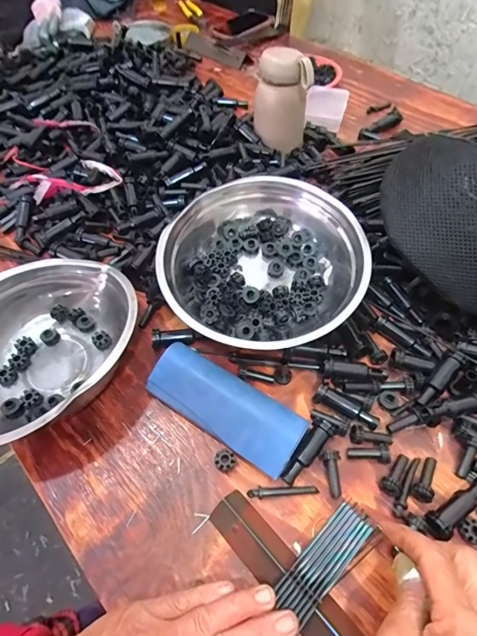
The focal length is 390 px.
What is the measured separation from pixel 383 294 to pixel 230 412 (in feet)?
0.775

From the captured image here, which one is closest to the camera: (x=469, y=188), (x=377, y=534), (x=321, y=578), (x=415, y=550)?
(x=415, y=550)

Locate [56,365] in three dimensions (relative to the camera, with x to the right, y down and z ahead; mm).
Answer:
(-202, 53, 432)

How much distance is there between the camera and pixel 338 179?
58.6 cm

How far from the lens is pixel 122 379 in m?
0.425

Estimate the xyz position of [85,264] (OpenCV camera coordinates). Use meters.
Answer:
(-0.177, -0.061, 0.448)

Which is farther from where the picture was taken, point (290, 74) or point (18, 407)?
point (290, 74)

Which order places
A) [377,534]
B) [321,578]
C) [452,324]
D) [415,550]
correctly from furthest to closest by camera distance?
1. [452,324]
2. [377,534]
3. [321,578]
4. [415,550]

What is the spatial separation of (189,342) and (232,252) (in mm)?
124

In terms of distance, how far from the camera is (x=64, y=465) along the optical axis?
37.5 cm

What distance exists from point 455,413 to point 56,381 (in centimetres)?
40.7

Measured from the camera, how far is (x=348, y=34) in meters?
1.696

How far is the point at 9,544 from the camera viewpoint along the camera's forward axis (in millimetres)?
986

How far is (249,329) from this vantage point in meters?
0.400

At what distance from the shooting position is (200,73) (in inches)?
31.90

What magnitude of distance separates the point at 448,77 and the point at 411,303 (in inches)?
58.04

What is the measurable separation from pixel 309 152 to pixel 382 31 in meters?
1.384

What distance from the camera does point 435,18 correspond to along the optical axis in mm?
1390

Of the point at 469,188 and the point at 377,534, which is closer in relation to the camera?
the point at 377,534

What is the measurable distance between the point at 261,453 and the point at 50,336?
0.273 m

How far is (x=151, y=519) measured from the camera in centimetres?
34.6

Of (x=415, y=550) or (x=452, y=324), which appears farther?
(x=452, y=324)

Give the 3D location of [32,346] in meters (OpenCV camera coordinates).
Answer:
(-0.234, 0.032, 0.441)
